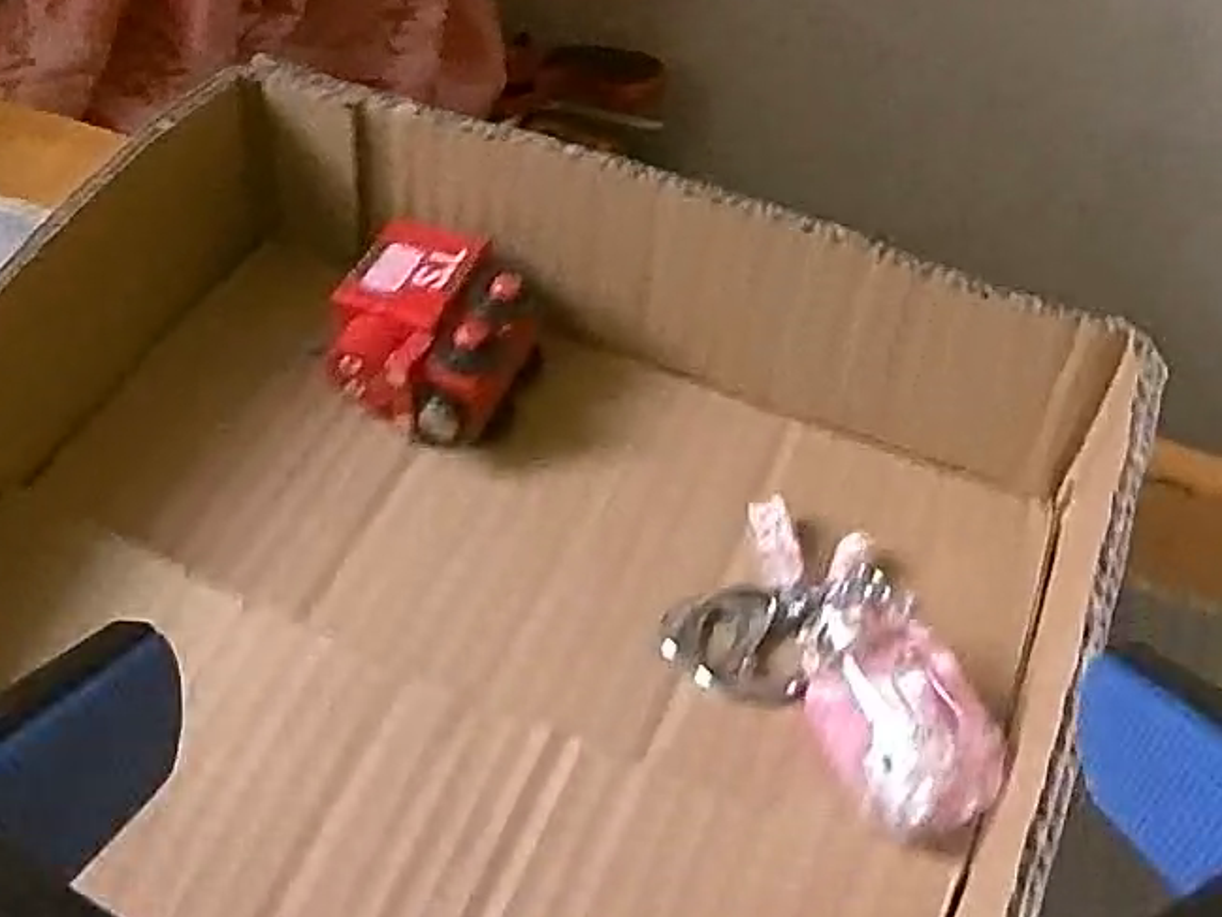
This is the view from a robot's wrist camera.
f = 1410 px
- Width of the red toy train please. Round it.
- 5 centimetres.
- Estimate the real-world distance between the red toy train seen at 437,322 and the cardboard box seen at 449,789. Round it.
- 12 centimetres.
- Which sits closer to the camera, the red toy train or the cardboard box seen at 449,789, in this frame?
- The cardboard box.
